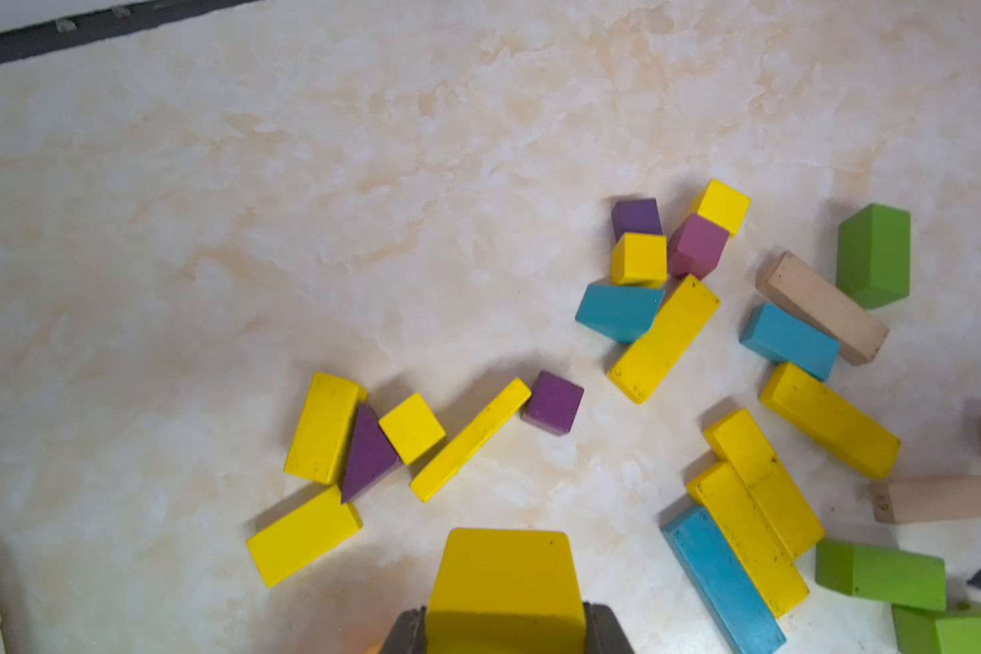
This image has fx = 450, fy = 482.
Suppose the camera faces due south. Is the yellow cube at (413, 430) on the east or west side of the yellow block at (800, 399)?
east
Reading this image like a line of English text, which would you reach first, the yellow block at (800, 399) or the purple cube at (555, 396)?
the purple cube
